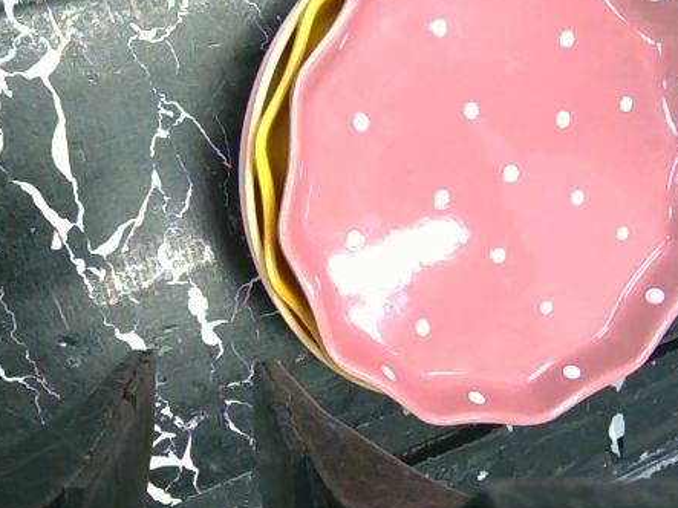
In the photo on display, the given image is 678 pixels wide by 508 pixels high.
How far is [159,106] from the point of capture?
0.866 feet

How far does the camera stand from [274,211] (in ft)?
0.77

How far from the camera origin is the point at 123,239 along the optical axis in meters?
0.27

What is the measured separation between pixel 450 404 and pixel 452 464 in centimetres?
11.0

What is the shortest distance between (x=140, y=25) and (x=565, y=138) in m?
0.18

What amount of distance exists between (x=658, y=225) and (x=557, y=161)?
59 mm

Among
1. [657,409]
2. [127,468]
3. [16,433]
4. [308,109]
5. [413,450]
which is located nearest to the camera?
[127,468]

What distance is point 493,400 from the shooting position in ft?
0.93

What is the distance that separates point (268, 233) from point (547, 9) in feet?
0.46

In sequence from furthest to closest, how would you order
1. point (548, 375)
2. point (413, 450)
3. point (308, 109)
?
point (413, 450)
point (548, 375)
point (308, 109)

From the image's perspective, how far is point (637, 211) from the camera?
309 mm

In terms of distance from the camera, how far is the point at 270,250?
0.783 ft

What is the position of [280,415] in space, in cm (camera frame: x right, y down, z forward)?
(-0.9, 2.5, 10.3)

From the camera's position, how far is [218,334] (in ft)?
0.96

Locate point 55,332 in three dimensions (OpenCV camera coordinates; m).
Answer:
(-0.118, 0.033, 0.260)

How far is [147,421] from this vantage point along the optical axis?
13.0 cm

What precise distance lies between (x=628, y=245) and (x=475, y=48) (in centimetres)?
11.1

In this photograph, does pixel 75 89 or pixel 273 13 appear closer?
pixel 75 89

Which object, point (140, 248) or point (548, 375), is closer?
point (140, 248)

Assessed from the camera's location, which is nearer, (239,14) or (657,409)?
(239,14)

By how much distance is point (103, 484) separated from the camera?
77 mm

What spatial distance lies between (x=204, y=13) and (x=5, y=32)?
7.8 centimetres

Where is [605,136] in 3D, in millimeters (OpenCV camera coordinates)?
(106, -47, 297)
